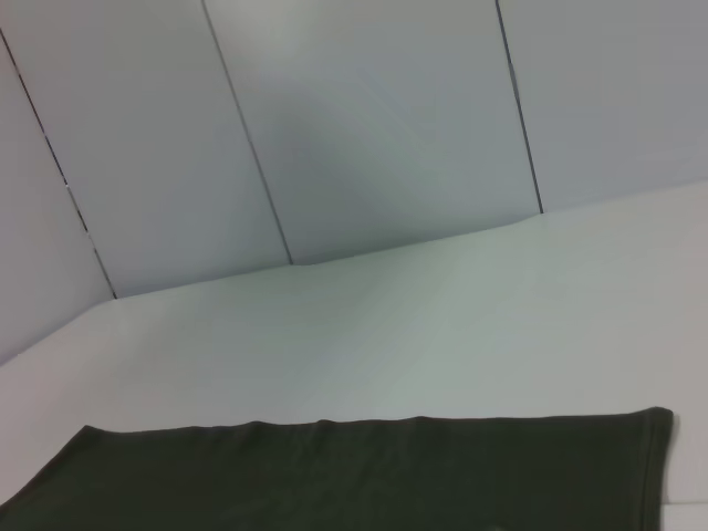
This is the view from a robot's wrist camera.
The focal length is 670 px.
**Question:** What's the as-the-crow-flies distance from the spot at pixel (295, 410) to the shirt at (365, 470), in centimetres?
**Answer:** around 13.6 centimetres

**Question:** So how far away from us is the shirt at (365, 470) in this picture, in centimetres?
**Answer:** around 47.2 centimetres

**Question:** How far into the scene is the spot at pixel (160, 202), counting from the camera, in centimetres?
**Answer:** around 112.4 centimetres

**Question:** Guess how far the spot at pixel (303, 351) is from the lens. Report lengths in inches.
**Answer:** around 28.5 inches

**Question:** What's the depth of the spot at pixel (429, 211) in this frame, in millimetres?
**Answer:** around 972 millimetres

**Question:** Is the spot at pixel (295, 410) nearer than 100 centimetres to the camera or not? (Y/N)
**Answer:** Y

